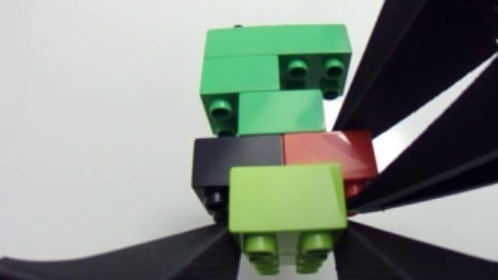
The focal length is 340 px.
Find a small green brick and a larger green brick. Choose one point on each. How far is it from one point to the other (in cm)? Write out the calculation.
Small green brick: at (279, 113), depth ≈ 12.4 cm
Larger green brick: at (309, 47), depth ≈ 14.1 cm
Difference across the image ≈ 3.1 cm
Depth difference = 14.1 − 12.4 = 1.7 cm
Distance = √(difference across the image² + depth difference²) = √(3.1² + 1.7²) = 3.5 cm
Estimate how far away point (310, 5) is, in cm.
33.9
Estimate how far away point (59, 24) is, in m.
0.32
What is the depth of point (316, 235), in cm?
8.9
